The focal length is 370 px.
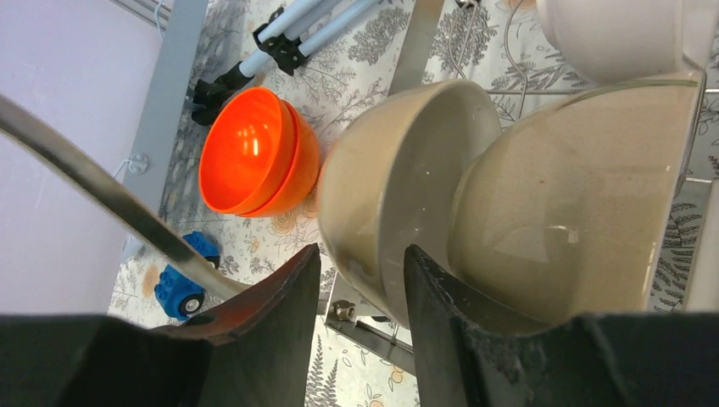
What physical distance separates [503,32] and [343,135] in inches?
7.39

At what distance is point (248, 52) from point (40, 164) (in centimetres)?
36.3

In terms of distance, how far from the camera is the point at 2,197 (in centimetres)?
51.3

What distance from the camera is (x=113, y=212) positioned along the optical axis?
0.412ft

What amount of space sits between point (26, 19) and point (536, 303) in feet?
2.463

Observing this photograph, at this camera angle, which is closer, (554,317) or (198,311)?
(554,317)

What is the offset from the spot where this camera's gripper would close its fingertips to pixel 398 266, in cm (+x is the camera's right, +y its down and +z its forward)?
(1.6, 0.6, 0.4)

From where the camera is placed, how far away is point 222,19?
569 millimetres

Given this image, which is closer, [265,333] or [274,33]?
[265,333]

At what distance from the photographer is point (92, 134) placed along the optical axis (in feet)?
1.948

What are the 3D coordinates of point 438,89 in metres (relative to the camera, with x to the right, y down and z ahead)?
(0.030, -0.046, 0.142)

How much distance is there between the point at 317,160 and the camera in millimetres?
329

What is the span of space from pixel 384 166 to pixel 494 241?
0.044m

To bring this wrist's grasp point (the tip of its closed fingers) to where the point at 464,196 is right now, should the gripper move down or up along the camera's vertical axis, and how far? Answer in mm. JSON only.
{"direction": "up", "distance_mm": 22}

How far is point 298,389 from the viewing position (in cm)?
10.0

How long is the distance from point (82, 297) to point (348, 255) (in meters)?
0.641

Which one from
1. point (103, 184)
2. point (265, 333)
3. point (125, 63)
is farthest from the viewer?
point (125, 63)

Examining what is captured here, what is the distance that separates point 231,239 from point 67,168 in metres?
0.315

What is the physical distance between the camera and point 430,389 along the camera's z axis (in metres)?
0.088

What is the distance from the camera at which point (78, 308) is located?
1.907ft

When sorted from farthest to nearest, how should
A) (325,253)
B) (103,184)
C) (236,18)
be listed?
1. (236,18)
2. (325,253)
3. (103,184)

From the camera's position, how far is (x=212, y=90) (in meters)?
0.431

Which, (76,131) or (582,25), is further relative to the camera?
(76,131)

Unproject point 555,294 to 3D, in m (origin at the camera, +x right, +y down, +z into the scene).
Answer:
(0.051, 0.023, 0.097)

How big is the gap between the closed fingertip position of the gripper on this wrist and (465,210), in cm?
4.7

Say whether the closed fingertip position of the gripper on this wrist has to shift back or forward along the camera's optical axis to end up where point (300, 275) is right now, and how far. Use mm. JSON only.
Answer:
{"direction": "back", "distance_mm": 41}

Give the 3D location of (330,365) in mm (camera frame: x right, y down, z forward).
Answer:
(-27, 129, 299)
